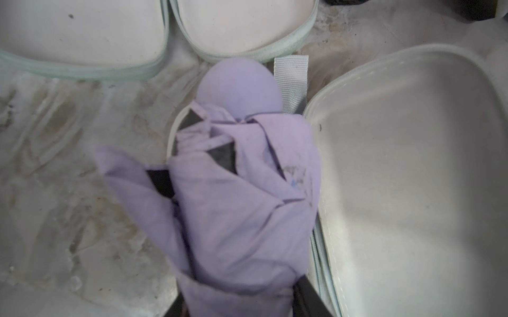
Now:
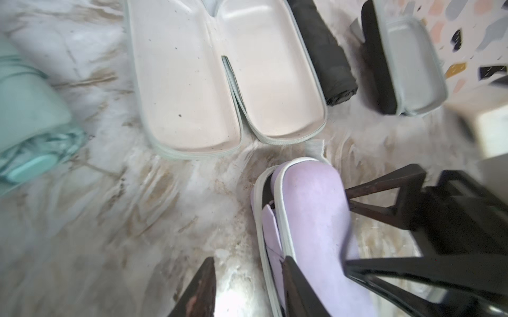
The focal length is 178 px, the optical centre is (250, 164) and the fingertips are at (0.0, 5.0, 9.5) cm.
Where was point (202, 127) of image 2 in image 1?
[107, 35]
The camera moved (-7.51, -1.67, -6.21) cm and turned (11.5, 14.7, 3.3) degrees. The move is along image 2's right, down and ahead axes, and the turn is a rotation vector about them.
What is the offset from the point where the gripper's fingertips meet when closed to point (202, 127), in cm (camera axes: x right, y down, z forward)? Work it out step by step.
Same point in image 1: (107, 35)
Lens distortion: small
With the camera's turn undone = (107, 35) rotated by (-11.5, -14.7, -3.3) degrees = (31, 67)
Disparity in x = 31 - 202 = -171 px
Pixels from centre = 31 - 250 = -219 px
Depth = (focal length * move right - pixels from centre * move ahead) / disparity = (178 * (-7.51) - (-219) * (-6.21)) / (-171) = (-1336.78 - 1359.99) / (-171) = -2696.77 / (-171) = 15.8 cm
Right of the camera ~ -4.3 cm
Down from the camera ~ -3.1 cm
From the fingertips = (right, down, depth) - fingertips = (-4.3, -3.1, 15.8) - (0.0, 5.0, 9.5) = (-4.3, -8.1, 6.3) cm
Between the fingers? no
